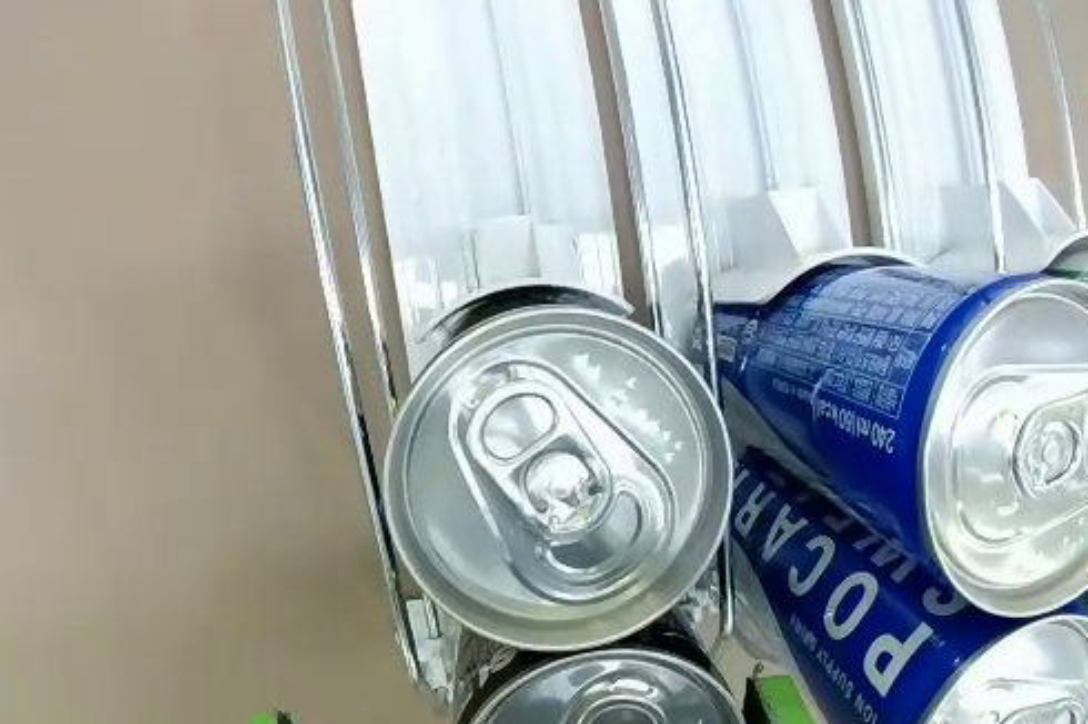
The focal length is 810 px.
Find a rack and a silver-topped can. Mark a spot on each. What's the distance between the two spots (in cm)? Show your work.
Rack: at (591, 107), depth ≈ 21.1 cm
Silver-topped can: at (558, 471), depth ≈ 11.4 cm
Offset across the image ≈ 10.6 cm
Depth offset = 21.1 − 11.4 = 9.7 cm
Straight-line distance = √(offset across the image² + depth offset²) = √(10.6² + 9.7²) = 14.4 cm
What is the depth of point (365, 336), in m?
0.234
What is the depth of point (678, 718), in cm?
12.6
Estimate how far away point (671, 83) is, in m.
0.208
